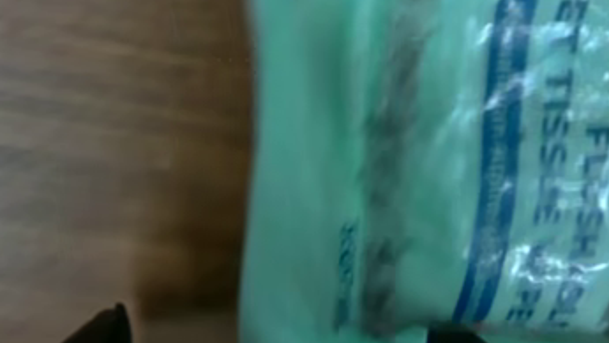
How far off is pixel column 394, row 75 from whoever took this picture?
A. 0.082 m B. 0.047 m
A

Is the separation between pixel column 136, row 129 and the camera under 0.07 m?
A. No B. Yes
A

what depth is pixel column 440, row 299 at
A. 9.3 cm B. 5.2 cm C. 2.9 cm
A

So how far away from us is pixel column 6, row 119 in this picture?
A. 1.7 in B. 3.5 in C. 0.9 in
B

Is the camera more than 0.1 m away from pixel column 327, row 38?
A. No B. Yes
A

